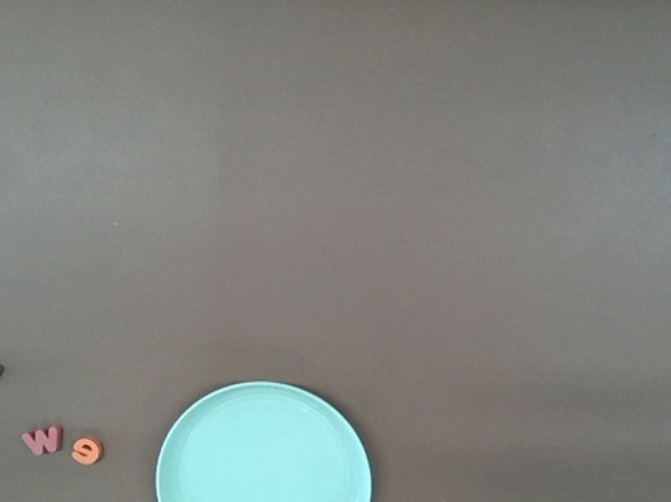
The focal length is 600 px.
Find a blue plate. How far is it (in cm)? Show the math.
Pixel: (264, 477)
Opposite edges: (157, 484), (371, 484)
Apparent size = 371 - 157 = 214 px
Physical size: about 19.8 cm
Depth = focal length * physical size / apparent size = 600 * 19.8 / 214 = 55.5 cm
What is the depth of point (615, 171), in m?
0.516
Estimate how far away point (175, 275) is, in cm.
54.7
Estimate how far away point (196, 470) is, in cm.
56.7
